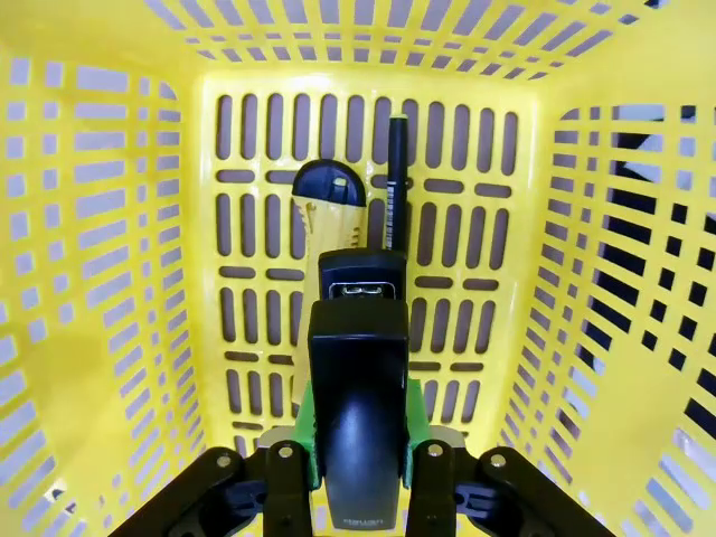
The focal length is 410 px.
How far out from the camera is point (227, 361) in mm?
238

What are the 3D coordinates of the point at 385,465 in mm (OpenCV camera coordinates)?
(8, 57, 114)

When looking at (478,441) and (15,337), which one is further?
(478,441)

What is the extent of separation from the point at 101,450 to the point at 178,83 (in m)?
0.173

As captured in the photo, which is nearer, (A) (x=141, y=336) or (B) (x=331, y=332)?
(B) (x=331, y=332)

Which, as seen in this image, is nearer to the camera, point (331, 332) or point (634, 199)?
point (331, 332)

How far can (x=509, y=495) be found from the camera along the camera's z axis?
0.083m

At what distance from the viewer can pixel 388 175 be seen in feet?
0.652

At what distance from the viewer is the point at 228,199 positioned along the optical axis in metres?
0.210

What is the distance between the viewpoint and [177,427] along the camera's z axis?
20.5 cm

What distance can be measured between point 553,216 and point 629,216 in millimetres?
56

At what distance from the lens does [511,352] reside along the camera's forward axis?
231 millimetres

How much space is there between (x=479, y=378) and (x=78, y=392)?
218mm

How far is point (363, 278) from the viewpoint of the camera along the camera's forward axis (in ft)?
0.428

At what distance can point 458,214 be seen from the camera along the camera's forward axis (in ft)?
0.699

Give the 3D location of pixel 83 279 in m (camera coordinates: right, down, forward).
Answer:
(-0.102, 0.000, 0.127)

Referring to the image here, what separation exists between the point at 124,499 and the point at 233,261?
0.457ft
